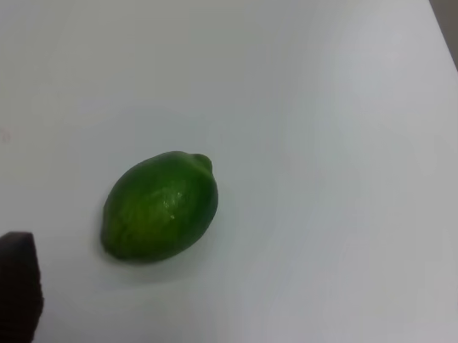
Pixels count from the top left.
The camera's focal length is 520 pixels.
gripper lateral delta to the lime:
left: 51 millimetres
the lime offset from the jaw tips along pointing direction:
195 millimetres
